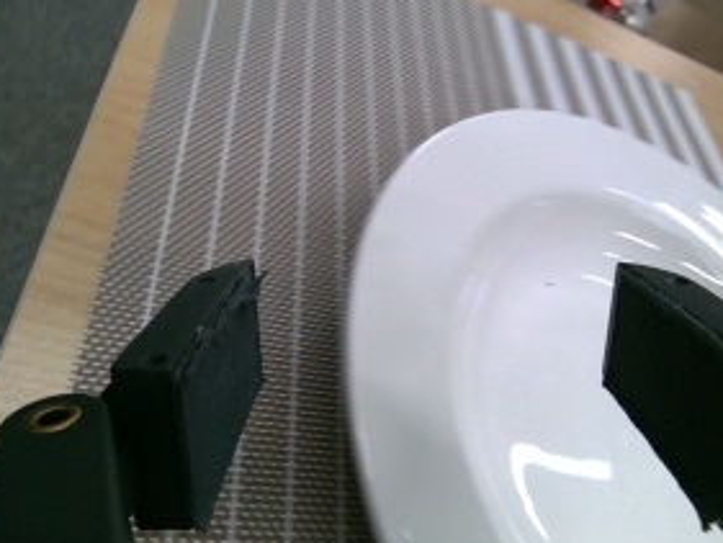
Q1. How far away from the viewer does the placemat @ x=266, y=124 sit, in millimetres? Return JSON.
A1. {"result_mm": 191}

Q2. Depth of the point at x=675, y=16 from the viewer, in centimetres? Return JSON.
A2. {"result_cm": 192.5}

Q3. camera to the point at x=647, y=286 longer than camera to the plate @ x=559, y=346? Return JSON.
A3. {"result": false}

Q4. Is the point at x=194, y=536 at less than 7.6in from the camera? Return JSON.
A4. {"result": true}

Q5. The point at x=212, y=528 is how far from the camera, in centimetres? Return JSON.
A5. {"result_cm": 12.5}

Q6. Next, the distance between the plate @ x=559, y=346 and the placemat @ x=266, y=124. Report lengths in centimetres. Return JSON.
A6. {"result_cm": 12.6}

